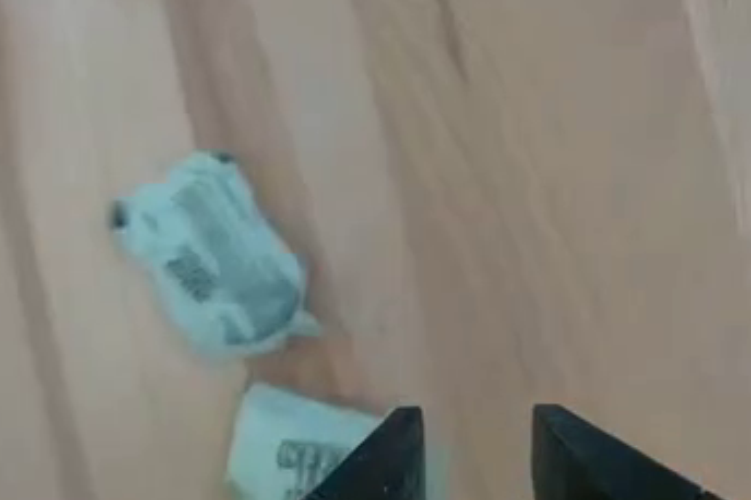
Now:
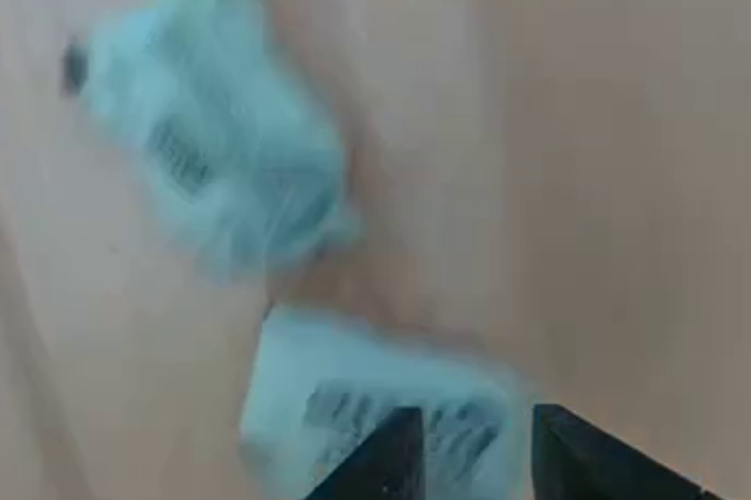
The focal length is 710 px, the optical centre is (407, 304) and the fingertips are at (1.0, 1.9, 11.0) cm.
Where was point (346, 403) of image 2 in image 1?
[304, 454]
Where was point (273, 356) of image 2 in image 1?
[251, 419]
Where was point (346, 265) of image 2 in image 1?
[305, 353]
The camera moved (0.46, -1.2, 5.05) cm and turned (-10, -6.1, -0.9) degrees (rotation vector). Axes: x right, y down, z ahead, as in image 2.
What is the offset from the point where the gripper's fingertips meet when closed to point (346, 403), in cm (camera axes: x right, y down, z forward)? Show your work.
In image 1: (304, 454)
Lens distortion: small
Corrected for the turn = (304, 454) rotated by (10, 6.1, 0.9) degrees = (380, 326)
Shift in y = 326 - 403 = -77 px
Pixels from centre = 326 - 304 = 22 px
Depth = (focal length × move down - pixels from centre × move ahead) / shift = (710 × (-1.2) - 22 × 5.05) / (-77) = (-852 - 111.1) / (-77) = -963.1 / (-77) = 12.5 cm
Right of the camera = (x - centre x) × depth / focal length = (346 - 407) × 12.5 / 710 = -1.1 cm
Down from the camera = (y - centre y) × depth / focal length = (403 - 304) × 12.5 / 710 = 1.7 cm
From the fingertips = (right, down, depth) - fingertips = (-1.1, 1.7, 12.5) - (1.0, 1.9, 11.0) = (-2.1, -0.2, 1.5) cm
Between the fingers? maybe
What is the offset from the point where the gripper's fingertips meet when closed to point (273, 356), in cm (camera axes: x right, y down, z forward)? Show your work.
In image 1: (251, 419)
Lens distortion: small
Corrected for the turn = (251, 419) rotated by (10, 6.1, 0.9) degrees = (330, 291)
Shift in y = 291 - 356 = -65 px
Pixels from centre = 291 - 304 = -13 px
Depth = (focal length × move down - pixels from centre × move ahead) / shift = (710 × (-1.2) - (-13) × 5.05) / (-65) = (-852 - (-65.65)) / (-65) = -786.35 / (-65) = 12.1 cm
Right of the camera = (x - centre x) × depth / focal length = (273 - 407) × 12.1 / 710 = -2.3 cm
Down from the camera = (y - centre y) × depth / focal length = (356 - 304) × 12.1 / 710 = 0.9 cm
From the fingertips = (right, down, depth) - fingertips = (-2.3, 0.9, 12.1) - (1.0, 1.9, 11.0) = (-3.3, -1.0, 1.1) cm
Between the fingers? maybe
